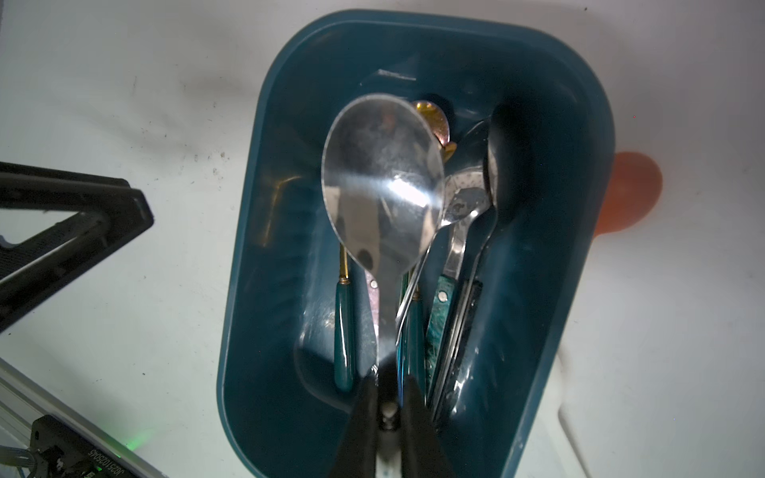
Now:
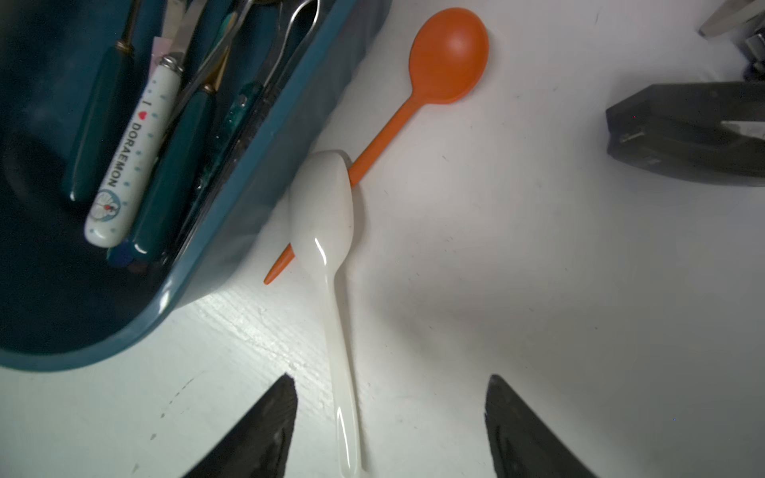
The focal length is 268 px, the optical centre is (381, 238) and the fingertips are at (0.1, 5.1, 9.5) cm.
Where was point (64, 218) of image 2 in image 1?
[345, 405]
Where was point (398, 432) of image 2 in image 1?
out of view
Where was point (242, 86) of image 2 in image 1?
[435, 284]
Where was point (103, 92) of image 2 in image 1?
[343, 316]
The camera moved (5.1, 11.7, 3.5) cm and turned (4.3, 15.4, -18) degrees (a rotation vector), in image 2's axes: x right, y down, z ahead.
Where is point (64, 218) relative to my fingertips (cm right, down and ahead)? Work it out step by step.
Same point in image 1: (345, 405)
Lens distortion: small, but non-square pixels can throw off triangulation
Estimated depth ≈ 13.4 cm
Right of the camera = (x − centre x) × depth ÷ focal length = (64 − 381) × 13.4 ÷ 268 = -15.9 cm
Down from the camera = (y − centre y) × depth ÷ focal length = (218 − 238) × 13.4 ÷ 268 = -1.0 cm
From the fingertips = (right, down, depth) − fingertips = (-15.9, -1.0, 13.4) − (0.1, 5.1, 9.5) = (-16.0, -6.1, 3.9) cm
Between the fingers? no
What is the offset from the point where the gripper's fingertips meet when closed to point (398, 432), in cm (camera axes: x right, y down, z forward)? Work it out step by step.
Same point in image 1: out of view, so can't triangulate
Estimated depth ≈ 15.5 cm
Right of the camera ≈ 1.0 cm
Down from the camera ≈ 10.5 cm
From the fingertips = (right, down, depth) − fingertips = (1.0, 10.5, 15.5) − (0.1, 5.1, 9.5) = (0.9, 5.4, 6.0) cm
Between the fingers? no
